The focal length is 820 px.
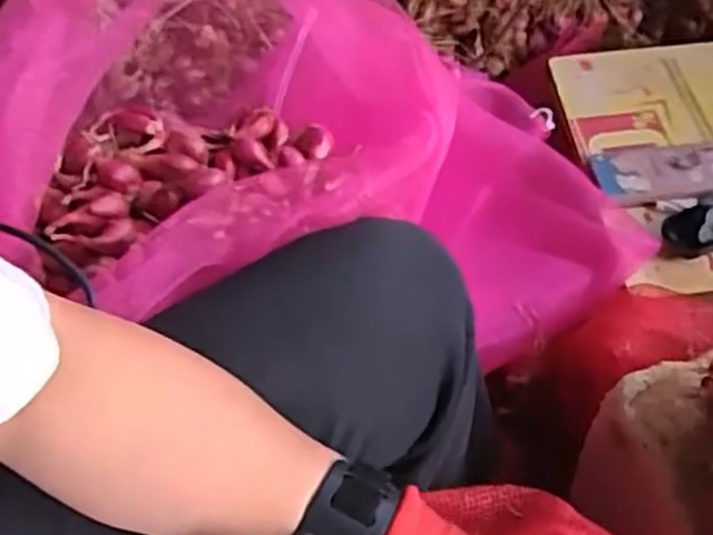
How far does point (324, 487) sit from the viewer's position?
1.241 ft

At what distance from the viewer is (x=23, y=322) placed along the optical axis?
0.351 meters

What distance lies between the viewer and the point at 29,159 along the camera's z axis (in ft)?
1.732

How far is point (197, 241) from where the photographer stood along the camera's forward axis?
569mm

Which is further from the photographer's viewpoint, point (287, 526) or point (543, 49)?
point (543, 49)

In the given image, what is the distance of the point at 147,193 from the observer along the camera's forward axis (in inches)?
24.29

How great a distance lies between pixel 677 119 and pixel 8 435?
0.860m

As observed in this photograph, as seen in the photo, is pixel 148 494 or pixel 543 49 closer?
pixel 148 494

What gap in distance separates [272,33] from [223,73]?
82 millimetres

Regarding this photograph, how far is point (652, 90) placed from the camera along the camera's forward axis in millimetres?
1009

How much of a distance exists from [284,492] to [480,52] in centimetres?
89.8

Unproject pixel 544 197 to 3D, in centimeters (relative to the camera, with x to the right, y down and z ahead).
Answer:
(20.2, -7.5, 87.9)

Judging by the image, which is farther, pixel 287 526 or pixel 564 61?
pixel 564 61

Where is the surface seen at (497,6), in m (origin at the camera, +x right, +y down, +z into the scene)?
(0.193, -0.357, 1.122)

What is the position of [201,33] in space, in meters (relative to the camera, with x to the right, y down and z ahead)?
(-0.201, -0.303, 1.075)

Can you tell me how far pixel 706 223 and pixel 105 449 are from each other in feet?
2.210

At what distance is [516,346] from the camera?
0.768 metres

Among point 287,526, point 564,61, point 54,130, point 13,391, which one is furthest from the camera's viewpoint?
point 564,61

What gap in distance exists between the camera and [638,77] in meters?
1.027

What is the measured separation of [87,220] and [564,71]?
698mm

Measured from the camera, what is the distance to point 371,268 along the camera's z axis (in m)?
0.469

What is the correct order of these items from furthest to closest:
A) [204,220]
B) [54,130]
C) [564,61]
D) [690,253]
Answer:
[564,61]
[690,253]
[204,220]
[54,130]

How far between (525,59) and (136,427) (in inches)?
36.84
